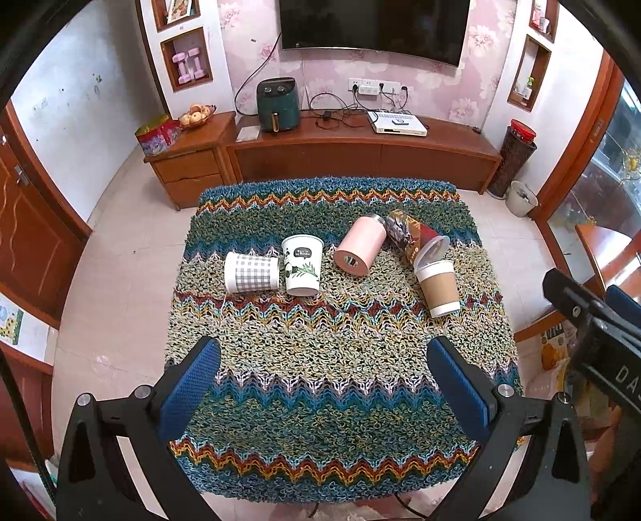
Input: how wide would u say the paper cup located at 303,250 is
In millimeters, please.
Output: 59 mm.
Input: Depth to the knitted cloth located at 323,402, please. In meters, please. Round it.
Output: 0.34 m.
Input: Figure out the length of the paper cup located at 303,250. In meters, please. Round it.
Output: 0.10 m.
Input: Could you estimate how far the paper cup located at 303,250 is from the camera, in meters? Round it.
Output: 0.39 m.
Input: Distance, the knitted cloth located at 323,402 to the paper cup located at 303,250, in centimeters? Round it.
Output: 24 cm.
